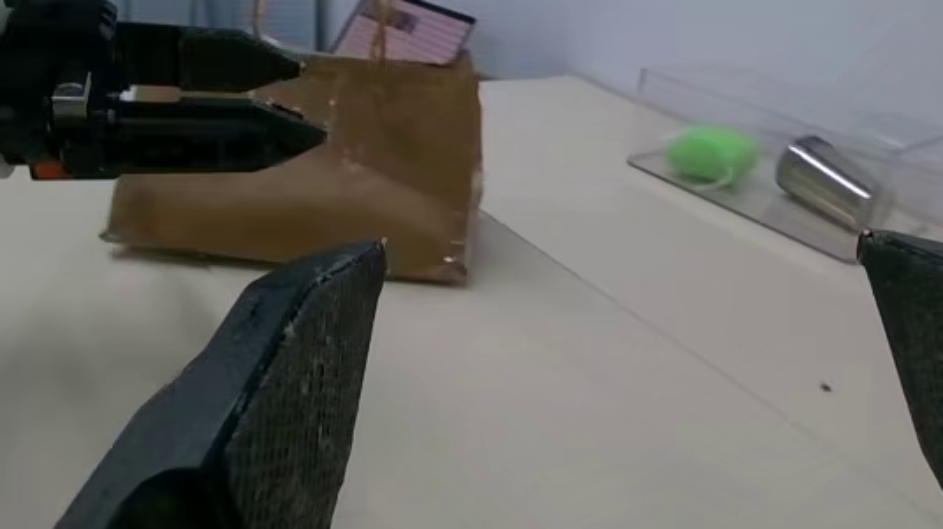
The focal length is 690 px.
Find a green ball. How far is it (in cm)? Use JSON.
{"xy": [709, 152], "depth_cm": 63.1}
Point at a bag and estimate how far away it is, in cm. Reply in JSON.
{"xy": [393, 176], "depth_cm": 41.1}
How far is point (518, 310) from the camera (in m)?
0.398
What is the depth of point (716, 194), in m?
0.607
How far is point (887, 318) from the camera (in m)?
0.095
